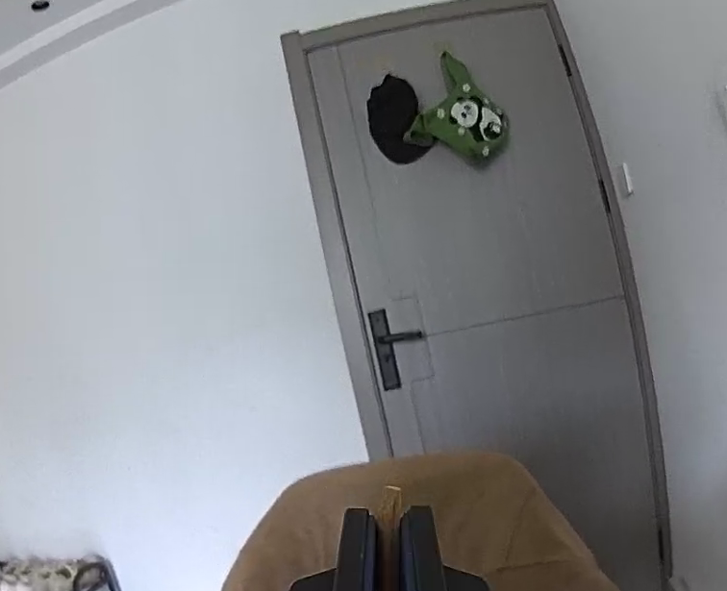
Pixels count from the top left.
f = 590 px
Could you estimate how far point (153, 490) is from the camera in feet? A rough figure will do. Just the number. -> 6
Tell me the distance between the camera and point (109, 528). (Unit: feet) A rough figure will do. Just the number. -> 6
Of the two, point (601, 47) and point (95, 169), which one is farther back? -> point (95, 169)
